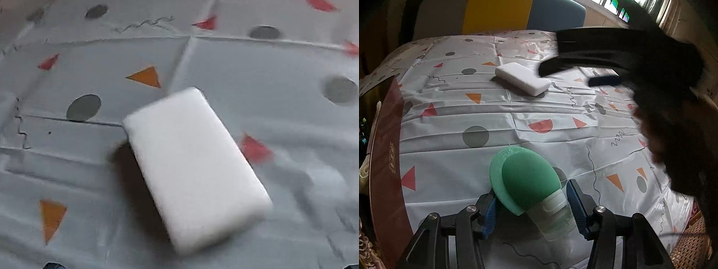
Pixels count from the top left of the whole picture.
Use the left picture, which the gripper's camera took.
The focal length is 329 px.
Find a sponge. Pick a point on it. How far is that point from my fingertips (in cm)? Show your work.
Where the fingertips would meet: at (205, 260), depth: about 12.9 cm
Sponge: at (197, 169), depth: about 18.6 cm
Ahead = object depth - fingertip depth = 18.6 - 12.9 = 5.7 cm
Right of the fingertips: about -0.4 cm
Down from the fingertips: about -3.7 cm
Straight-line distance = sqrt(ahead^2 + right^2 + down^2) = sqrt(5.7^2 + (-0.4)^2 + (-3.7)^2) = 6.8 cm
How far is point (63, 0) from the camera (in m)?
0.382
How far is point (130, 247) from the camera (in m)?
0.188
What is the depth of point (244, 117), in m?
0.227
